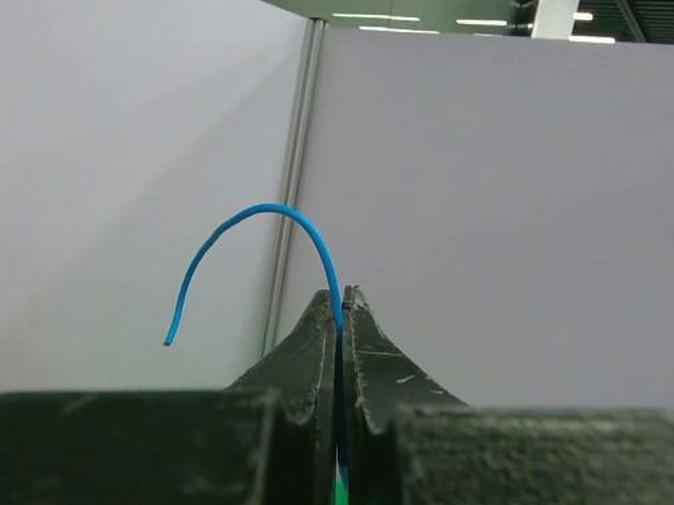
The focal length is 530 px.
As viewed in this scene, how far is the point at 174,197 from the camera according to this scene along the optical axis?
892 mm

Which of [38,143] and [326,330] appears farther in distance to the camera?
[38,143]

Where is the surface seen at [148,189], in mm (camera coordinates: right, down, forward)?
(-306, -102, 844)

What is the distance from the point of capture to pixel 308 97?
1.07 m

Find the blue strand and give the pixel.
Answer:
[278,208]

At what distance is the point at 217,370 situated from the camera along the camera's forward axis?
110.8cm

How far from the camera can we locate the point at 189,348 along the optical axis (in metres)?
1.02

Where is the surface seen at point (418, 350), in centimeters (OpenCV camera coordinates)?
(15.3, 18.3, 98.9)

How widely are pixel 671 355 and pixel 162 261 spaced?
2.696ft

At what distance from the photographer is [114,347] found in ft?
2.88

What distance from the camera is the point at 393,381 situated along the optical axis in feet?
0.28

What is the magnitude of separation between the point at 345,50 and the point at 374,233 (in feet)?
1.21

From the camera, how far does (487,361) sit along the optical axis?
919 millimetres

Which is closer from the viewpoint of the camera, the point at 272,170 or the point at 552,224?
the point at 552,224

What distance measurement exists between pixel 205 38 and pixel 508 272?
0.64m

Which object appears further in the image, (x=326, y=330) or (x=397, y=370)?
(x=326, y=330)

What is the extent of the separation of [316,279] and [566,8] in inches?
133.52

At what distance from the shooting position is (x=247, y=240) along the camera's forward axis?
106.7cm
